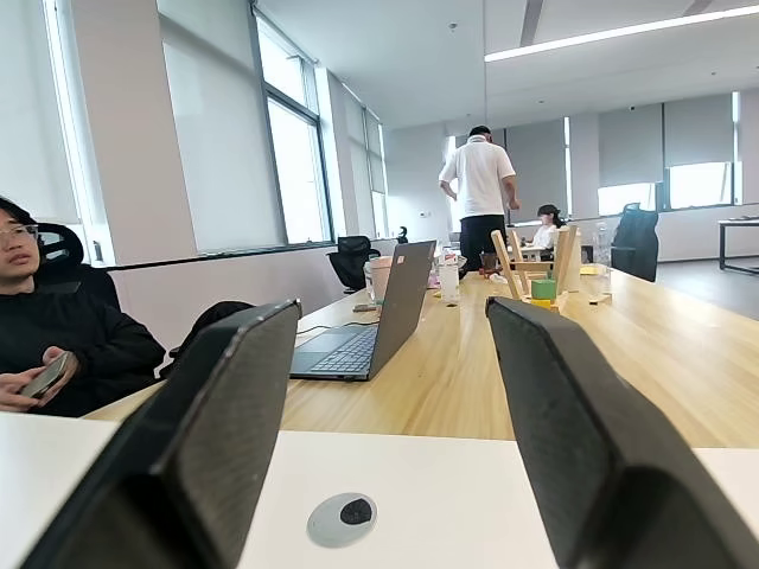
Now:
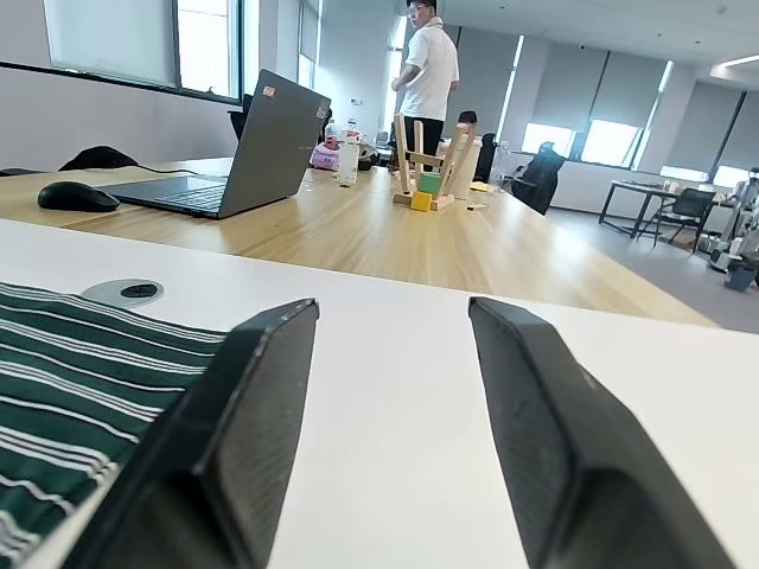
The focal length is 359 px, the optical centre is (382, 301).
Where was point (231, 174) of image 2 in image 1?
[377, 335]
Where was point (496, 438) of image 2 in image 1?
on the gripper
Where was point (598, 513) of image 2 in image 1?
on the gripper
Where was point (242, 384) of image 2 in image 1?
on the gripper
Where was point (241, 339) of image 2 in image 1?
on the gripper
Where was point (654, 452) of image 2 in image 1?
on the gripper
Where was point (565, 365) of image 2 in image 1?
on the gripper
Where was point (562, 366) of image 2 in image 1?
on the gripper
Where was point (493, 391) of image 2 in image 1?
on the gripper
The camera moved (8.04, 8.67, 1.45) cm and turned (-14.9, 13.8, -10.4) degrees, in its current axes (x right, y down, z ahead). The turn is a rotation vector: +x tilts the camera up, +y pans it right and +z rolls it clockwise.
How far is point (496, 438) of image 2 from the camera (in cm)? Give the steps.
Match in image 1: it moves with the camera, so can't triangulate
Depth ≈ 8.1 cm
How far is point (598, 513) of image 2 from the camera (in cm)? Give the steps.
Match in image 1: it moves with the camera, so can't triangulate
Depth ≈ 5.4 cm
